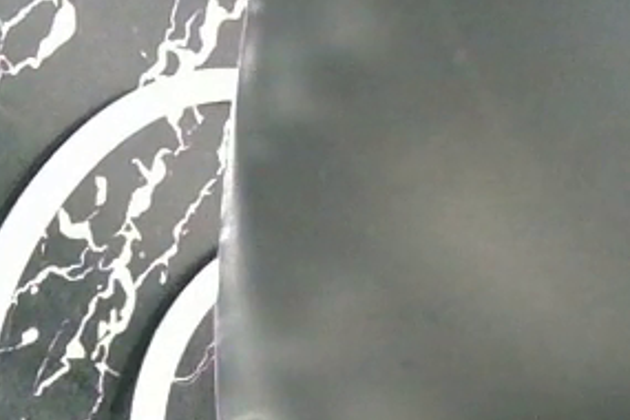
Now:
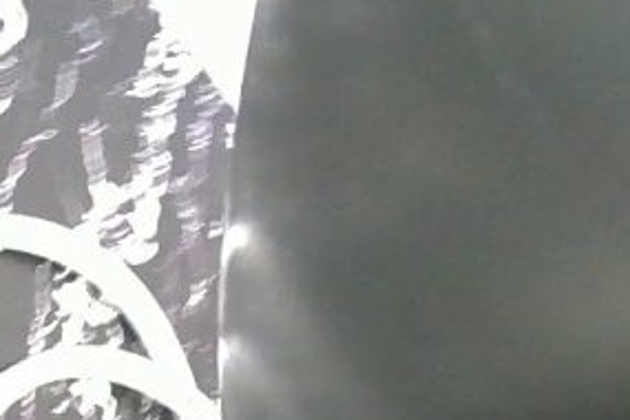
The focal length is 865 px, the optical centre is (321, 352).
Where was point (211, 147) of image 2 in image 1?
hidden
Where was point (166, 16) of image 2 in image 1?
out of view
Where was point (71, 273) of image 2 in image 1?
hidden
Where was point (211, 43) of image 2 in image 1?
out of view
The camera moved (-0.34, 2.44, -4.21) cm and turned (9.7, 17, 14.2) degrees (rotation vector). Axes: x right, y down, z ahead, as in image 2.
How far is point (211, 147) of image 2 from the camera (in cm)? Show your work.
In image 1: hidden, so can't triangulate
Depth ≈ 65.9 cm
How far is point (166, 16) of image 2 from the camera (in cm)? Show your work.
In image 1: out of view, so can't triangulate
Depth ≈ 64.6 cm
